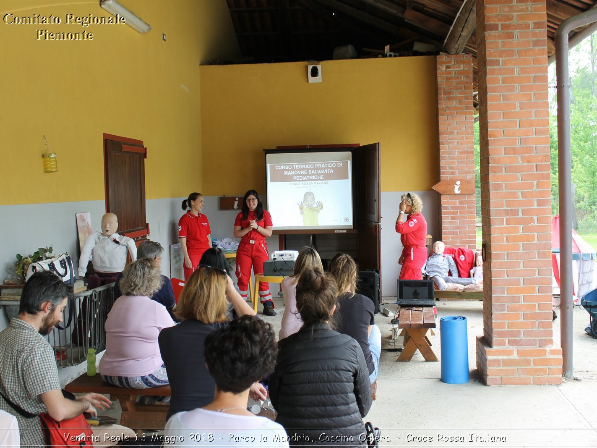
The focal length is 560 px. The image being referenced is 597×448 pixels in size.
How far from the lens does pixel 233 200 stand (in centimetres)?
892

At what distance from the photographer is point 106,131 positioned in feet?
18.8

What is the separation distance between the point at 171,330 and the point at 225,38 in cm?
892

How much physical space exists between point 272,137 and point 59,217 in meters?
4.63

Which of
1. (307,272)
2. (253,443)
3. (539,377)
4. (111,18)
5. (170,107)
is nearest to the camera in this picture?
(253,443)

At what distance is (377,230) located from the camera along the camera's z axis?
299 inches

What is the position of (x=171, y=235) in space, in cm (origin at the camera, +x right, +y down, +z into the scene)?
(-177, 16, 773)

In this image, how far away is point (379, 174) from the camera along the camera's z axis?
24.3ft

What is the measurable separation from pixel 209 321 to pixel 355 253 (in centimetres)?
668

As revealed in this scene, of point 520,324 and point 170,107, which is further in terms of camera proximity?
point 170,107

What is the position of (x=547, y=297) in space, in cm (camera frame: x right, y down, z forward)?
(197, 58, 446)

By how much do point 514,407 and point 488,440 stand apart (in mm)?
596

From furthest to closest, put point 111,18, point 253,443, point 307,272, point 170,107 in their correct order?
point 170,107
point 111,18
point 307,272
point 253,443

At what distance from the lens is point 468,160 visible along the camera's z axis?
333 inches

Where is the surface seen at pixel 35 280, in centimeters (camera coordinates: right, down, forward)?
(-117, 25, 246)

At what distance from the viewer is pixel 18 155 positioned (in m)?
4.22

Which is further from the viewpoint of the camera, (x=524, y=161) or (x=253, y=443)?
(x=524, y=161)

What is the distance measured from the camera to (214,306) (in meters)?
2.61

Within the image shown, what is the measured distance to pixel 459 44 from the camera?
311 inches

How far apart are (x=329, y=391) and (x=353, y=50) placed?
783 centimetres

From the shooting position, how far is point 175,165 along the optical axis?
307 inches

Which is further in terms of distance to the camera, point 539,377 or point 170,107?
point 170,107

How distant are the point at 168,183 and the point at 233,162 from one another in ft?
5.49
